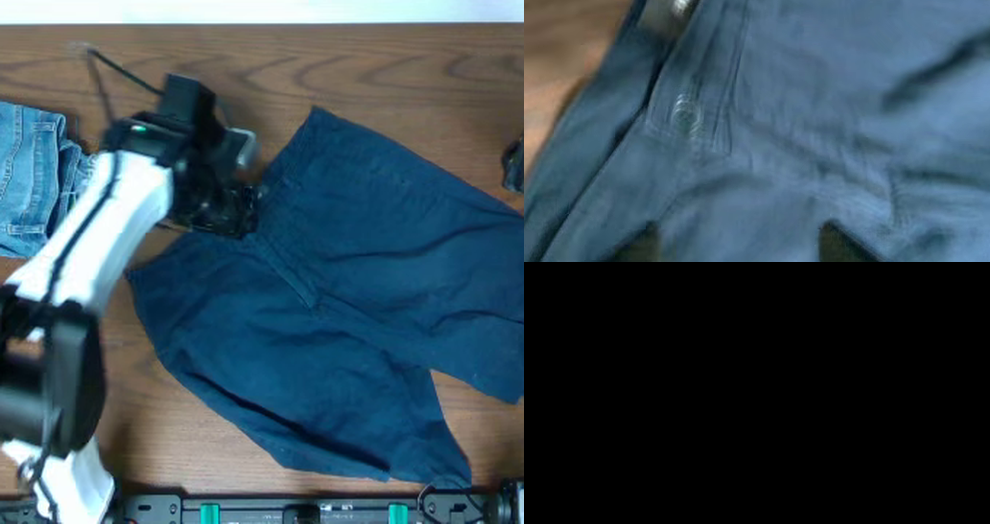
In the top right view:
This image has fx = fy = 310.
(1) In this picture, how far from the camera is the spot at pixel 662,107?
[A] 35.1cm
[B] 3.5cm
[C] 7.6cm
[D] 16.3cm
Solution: D
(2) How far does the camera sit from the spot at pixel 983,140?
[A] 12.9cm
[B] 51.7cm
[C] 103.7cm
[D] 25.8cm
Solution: D
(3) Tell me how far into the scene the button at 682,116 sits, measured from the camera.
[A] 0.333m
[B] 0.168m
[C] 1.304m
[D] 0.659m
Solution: B
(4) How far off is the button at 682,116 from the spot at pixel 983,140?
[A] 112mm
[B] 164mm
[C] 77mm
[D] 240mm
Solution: D
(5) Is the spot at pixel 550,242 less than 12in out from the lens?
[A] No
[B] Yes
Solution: B
